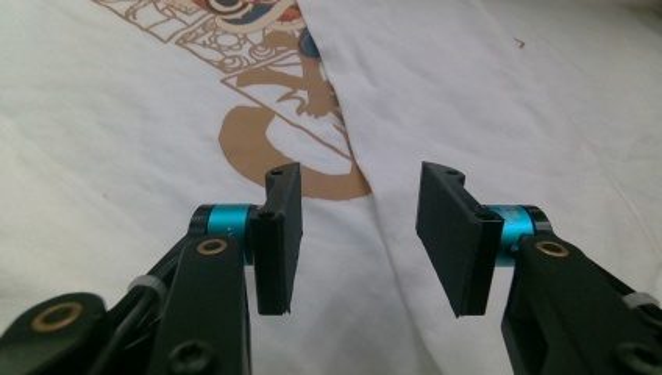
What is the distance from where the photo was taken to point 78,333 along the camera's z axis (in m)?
0.051

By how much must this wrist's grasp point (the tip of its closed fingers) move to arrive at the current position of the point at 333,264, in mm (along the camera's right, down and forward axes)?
(-9, 22, 16)

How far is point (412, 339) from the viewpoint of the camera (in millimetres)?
116

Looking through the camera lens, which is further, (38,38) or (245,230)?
(38,38)

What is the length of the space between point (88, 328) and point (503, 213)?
86 mm

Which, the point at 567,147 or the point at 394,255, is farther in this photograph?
the point at 567,147

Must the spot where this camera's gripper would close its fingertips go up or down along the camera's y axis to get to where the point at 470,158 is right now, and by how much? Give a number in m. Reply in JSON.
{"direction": "up", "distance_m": 0.022}

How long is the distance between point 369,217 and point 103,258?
10.1cm

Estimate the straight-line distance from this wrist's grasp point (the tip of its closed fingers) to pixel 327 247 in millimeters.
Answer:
28

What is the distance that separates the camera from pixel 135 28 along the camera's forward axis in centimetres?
20.1

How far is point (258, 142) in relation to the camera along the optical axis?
160 mm

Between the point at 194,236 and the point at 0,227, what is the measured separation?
9.9 centimetres

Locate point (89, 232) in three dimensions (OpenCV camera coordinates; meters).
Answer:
(-0.091, 0.017, 0.126)

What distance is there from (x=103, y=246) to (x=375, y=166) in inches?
4.50

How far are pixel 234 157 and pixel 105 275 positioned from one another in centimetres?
6.7

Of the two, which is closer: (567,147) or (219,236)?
(219,236)

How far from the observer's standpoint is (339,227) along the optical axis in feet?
0.455

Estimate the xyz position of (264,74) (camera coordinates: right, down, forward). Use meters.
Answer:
(-0.037, -0.063, 0.189)

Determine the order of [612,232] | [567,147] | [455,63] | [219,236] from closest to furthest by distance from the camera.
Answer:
[219,236] → [612,232] → [567,147] → [455,63]

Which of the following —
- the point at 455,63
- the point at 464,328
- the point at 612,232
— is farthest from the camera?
the point at 455,63

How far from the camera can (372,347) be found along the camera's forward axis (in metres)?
0.114

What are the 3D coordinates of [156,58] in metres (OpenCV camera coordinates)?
(-0.097, -0.072, 0.187)

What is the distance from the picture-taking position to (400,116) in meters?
0.180

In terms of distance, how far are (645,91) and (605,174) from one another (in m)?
0.096

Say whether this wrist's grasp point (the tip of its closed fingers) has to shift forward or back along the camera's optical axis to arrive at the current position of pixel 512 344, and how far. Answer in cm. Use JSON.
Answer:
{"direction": "back", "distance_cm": 4.2}

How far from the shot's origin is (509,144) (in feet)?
0.580

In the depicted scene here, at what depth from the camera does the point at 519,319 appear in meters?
0.073
